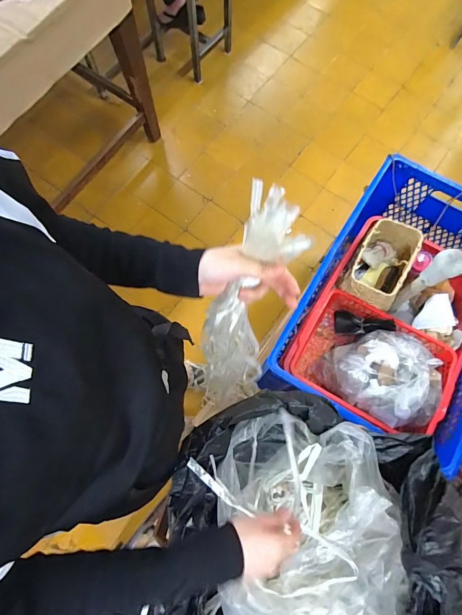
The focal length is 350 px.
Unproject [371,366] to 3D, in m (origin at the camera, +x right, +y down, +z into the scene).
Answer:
(0.369, 0.154, 0.918)

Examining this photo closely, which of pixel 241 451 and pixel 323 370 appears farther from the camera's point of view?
pixel 323 370

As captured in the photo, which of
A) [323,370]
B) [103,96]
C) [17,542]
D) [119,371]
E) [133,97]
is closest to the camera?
[17,542]

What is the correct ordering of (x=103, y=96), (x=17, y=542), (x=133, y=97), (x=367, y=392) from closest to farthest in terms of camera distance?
(x=17, y=542) → (x=367, y=392) → (x=133, y=97) → (x=103, y=96)

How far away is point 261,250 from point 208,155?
1493 mm

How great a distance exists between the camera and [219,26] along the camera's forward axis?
1.68 metres

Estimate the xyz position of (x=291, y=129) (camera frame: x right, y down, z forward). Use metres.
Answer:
(0.303, -0.891, 1.740)

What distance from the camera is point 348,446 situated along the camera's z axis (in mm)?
618

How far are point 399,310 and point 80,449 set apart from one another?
108.2cm

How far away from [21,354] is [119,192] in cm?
168.1

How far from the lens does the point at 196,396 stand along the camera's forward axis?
140.3 centimetres

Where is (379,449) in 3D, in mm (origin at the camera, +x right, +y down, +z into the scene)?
(268, 257, 632)

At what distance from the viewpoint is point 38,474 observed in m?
0.25

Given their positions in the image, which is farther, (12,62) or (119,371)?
(12,62)

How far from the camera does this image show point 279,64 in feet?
5.98

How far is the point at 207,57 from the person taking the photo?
1812 millimetres

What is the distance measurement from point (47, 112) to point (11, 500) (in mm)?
2217

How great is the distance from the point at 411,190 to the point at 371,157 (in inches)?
28.02

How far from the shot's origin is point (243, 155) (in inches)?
66.46

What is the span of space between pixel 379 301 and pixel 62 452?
0.90 metres

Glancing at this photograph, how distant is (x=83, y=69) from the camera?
1.60 metres

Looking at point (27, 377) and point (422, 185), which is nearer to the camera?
point (27, 377)

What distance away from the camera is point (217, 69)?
1.80 m
